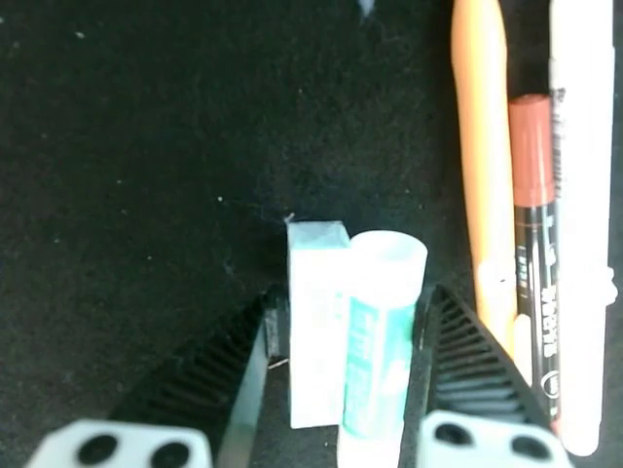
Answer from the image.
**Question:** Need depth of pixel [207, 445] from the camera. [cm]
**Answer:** 7.4cm

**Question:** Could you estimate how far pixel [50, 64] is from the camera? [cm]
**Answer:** 11.9cm

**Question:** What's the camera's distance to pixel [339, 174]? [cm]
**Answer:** 13.0cm

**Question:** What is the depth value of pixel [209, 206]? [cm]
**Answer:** 13.4cm

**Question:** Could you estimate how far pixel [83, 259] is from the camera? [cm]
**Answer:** 14.0cm

